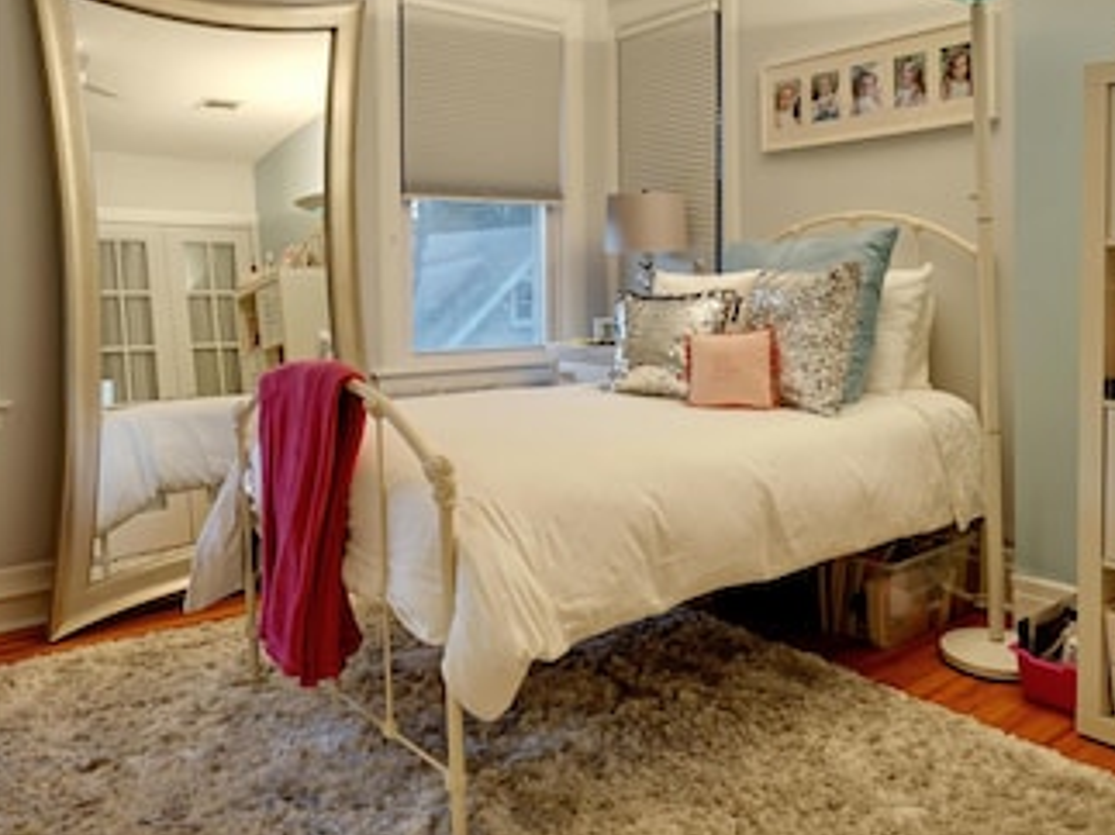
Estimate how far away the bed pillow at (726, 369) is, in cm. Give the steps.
Edges: (686, 369), (778, 369)
Physical size ≈ 26.6 cm
Size in pixels = 778 - 686 = 92 px
Focal length ≈ 950 px
Depth = focal length · physical size / size in pixels = 950 · 26.6 / 92 = 274.7 cm
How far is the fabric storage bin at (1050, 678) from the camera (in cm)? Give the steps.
Edges: (1017, 649), (1072, 717)
Physical size ≈ 21.7 cm
Size in pixels = √((1072 - 1017)² + (717 - 649)²) = 87 px
Depth = focal length · physical size / size in pixels = 950 · 21.7 / 87 = 237.0 cm
